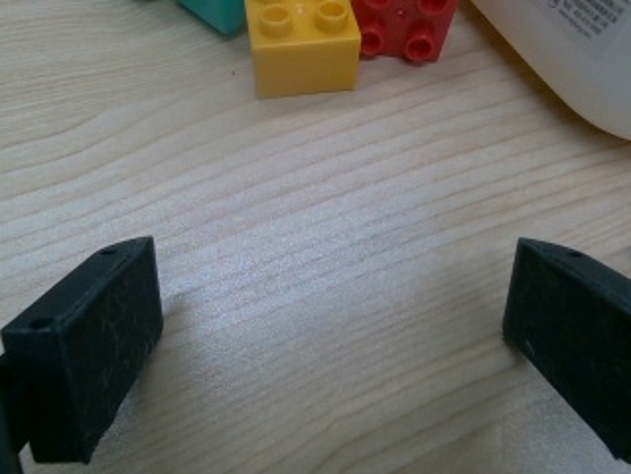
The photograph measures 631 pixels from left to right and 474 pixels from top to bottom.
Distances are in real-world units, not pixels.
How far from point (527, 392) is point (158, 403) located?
0.081 metres

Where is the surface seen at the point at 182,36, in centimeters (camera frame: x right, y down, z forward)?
(-4.7, -7.0, 14.7)

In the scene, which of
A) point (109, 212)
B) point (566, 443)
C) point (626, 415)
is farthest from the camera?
point (109, 212)

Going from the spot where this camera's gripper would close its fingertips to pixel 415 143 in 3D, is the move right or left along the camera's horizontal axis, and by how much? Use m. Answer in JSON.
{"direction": "right", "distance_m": 0.026}

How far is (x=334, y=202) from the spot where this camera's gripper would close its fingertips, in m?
0.018

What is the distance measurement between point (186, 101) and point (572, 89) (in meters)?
0.112

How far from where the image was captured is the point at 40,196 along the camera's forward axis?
114mm

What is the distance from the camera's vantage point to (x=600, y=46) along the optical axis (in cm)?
10.8

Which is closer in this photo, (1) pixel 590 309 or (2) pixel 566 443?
(1) pixel 590 309

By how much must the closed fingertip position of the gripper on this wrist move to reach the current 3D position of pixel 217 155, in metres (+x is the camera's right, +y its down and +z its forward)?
(-0.032, -0.031, 0.010)

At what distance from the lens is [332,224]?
0.375ft

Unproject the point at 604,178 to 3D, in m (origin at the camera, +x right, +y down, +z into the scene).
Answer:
(0.082, -0.017, 0.126)

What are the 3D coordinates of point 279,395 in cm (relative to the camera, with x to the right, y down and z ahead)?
(-0.8, 3.5, 9.3)

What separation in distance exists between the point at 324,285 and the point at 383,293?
0.015 m

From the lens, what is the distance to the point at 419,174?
123 mm

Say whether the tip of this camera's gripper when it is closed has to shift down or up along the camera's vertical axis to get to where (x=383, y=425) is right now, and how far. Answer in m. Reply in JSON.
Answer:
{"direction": "down", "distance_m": 0.032}

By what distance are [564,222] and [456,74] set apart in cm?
6.0

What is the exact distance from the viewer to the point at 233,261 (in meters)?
0.108

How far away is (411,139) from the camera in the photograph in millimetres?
130

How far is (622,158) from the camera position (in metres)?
0.130

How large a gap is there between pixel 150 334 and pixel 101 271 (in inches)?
0.85

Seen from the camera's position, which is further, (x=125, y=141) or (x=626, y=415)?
(x=125, y=141)

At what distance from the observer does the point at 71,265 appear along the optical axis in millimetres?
104

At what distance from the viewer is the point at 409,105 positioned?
136mm

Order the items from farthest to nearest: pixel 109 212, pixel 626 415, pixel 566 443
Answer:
pixel 109 212 → pixel 566 443 → pixel 626 415

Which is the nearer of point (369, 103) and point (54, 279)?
point (54, 279)

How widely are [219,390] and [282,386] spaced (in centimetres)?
1.4
